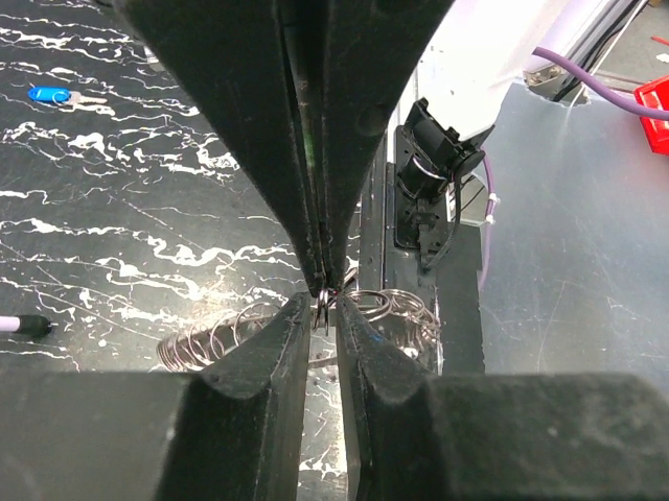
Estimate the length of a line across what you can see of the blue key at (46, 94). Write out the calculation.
Physical span ≈ 5.2 cm
Edge pixels: (27, 93), (70, 96)
Span in the image = sqrt((70 - 27)^2 + (96 - 93)^2) = 43 px
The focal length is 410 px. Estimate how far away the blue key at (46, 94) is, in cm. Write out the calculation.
Depth = focal length * physical span / span in the image = 410 * 5.2 / 43 = 49.6 cm
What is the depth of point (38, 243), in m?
0.440
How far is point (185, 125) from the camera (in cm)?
54.0
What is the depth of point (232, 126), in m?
0.084
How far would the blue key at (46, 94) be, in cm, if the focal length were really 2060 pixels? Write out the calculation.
Depth = focal length * physical span / span in the image = 2060 * 5.2 / 43 = 249.1 cm
